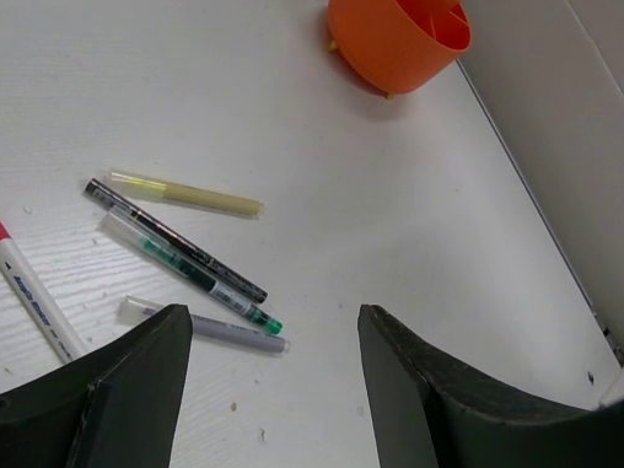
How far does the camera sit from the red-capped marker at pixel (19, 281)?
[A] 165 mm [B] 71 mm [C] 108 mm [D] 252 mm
[D] 252 mm
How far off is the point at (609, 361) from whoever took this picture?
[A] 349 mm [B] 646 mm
[B] 646 mm
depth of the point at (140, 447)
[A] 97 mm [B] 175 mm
[A] 97 mm
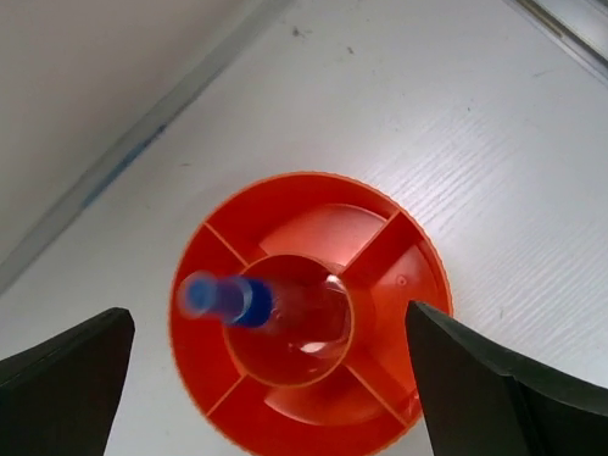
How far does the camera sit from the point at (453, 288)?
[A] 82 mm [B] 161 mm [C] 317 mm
[C] 317 mm
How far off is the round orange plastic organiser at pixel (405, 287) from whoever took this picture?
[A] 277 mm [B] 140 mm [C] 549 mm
[A] 277 mm
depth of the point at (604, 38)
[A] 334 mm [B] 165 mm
[A] 334 mm
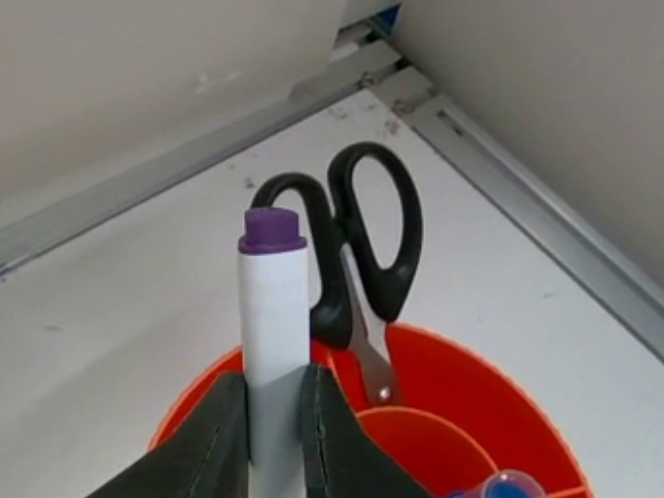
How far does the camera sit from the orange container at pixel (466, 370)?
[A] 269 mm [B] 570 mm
[A] 269 mm
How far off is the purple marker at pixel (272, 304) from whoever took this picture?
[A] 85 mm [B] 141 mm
[B] 141 mm
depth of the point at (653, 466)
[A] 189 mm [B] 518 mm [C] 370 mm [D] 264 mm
[C] 370 mm
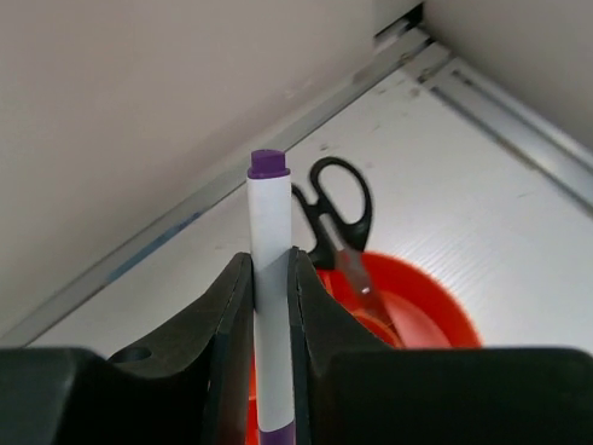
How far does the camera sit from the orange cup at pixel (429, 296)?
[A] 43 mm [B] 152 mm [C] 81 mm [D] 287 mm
[D] 287 mm
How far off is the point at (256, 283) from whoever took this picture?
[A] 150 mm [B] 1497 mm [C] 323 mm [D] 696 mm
[A] 150 mm
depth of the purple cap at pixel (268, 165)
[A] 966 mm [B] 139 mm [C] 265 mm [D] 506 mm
[B] 139 mm
